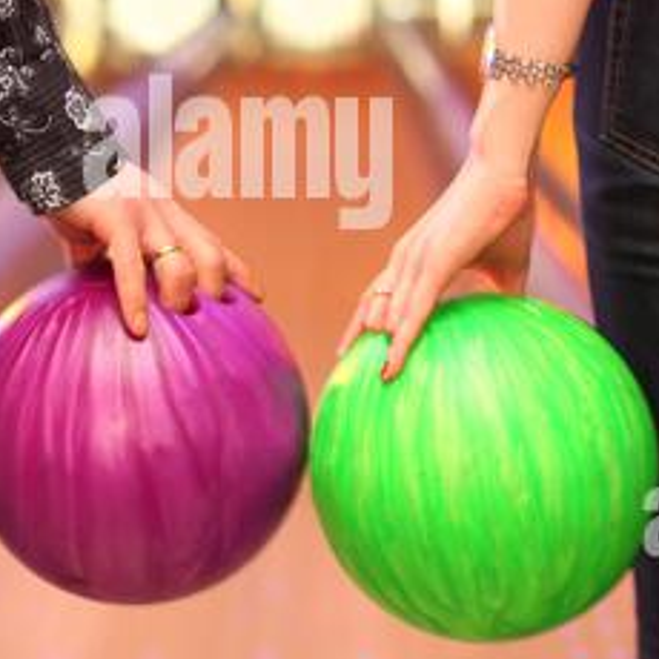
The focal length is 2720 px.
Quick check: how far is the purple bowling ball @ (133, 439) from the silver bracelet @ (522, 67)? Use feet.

About 1.1 ft.

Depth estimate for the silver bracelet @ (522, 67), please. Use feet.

About 5.5 ft.

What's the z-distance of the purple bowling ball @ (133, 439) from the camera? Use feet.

About 5.7 ft.

